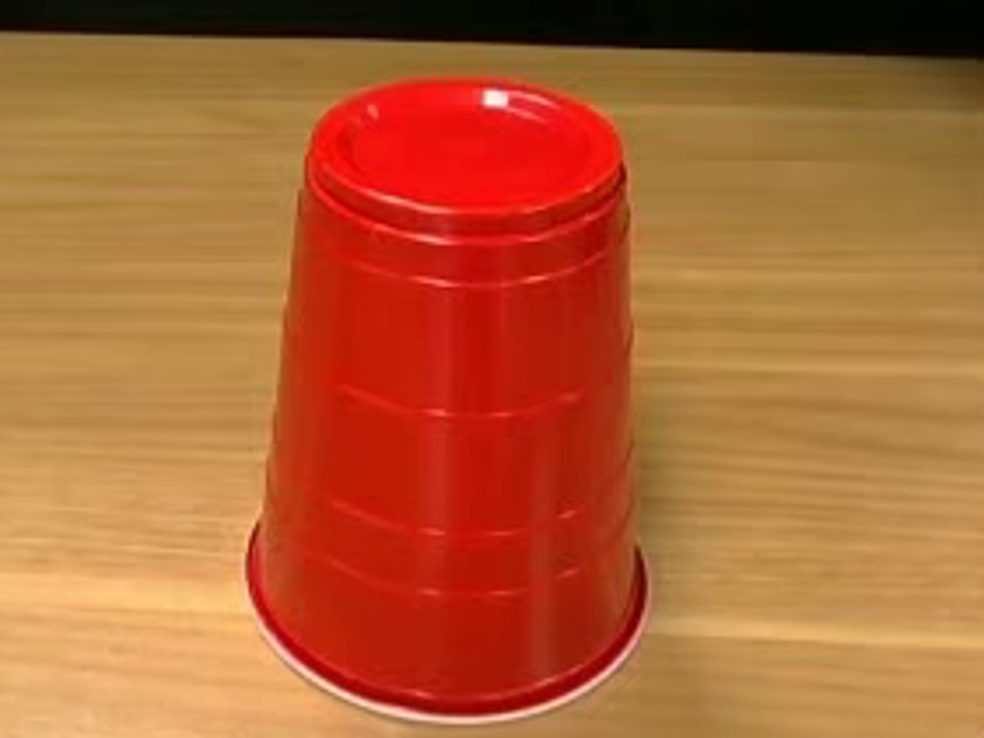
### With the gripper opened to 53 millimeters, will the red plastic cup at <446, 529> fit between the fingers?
no

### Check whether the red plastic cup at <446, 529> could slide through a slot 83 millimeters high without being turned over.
no

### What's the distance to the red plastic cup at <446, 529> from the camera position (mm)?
approx. 274 millimeters

